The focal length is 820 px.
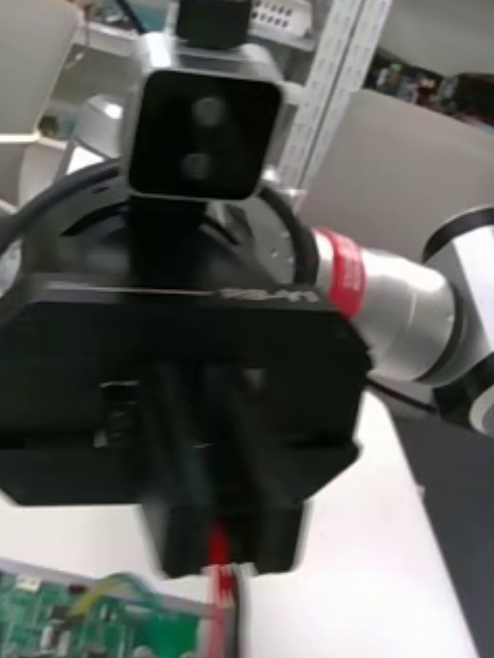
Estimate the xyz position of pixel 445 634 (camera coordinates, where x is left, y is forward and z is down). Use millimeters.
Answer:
(-174, 745, 268)

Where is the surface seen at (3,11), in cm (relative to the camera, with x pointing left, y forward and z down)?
(57.5, 185.4, -75.1)

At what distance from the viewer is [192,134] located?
236 mm

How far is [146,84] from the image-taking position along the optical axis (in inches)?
8.71

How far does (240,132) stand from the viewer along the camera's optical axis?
0.24 m

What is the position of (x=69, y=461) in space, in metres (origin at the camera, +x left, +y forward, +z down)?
(0.052, 0.242, 0.039)

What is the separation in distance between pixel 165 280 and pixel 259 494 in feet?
0.27

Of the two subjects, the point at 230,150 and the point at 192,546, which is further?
the point at 230,150

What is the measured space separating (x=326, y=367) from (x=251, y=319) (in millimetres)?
30

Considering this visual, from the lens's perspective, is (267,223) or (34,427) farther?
(267,223)

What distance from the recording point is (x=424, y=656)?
0.71 meters

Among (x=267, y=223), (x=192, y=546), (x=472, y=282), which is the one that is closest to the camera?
(x=192, y=546)

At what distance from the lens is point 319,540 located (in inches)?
31.76

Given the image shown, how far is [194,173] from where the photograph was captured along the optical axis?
24.5 centimetres

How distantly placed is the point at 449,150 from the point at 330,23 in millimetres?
747

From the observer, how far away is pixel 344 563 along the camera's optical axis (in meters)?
0.79

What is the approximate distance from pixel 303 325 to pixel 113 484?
0.245 feet

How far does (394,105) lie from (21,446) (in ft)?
6.17

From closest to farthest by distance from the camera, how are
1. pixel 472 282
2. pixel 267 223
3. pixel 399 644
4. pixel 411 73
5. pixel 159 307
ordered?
pixel 159 307 < pixel 267 223 < pixel 472 282 < pixel 399 644 < pixel 411 73

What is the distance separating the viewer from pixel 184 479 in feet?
0.63

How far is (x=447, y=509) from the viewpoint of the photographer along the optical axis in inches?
89.61

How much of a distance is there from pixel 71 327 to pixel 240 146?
0.07 meters
